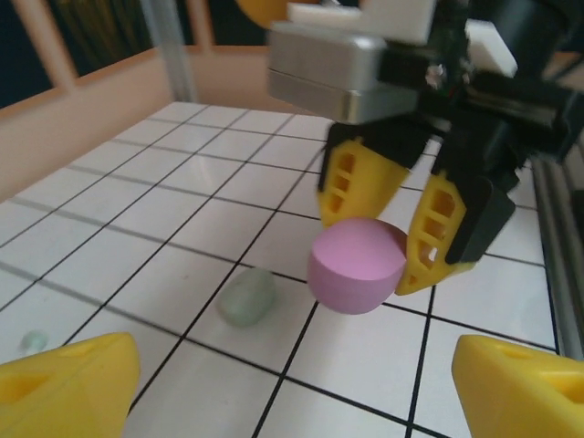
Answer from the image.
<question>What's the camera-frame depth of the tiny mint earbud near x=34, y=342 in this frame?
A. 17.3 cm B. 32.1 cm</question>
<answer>B</answer>
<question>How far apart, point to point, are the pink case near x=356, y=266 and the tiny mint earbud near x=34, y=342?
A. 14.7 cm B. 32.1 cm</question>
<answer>B</answer>
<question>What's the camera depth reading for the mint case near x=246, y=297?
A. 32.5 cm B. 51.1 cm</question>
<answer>A</answer>
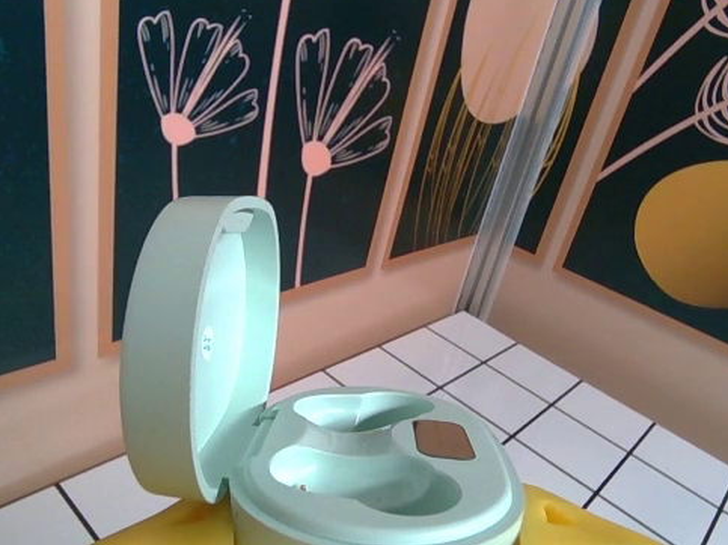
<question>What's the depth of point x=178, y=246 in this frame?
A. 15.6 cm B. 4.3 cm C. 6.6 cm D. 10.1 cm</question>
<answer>C</answer>
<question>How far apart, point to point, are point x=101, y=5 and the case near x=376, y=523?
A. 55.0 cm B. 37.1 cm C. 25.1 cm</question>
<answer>B</answer>
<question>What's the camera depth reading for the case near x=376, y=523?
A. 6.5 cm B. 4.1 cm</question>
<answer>A</answer>
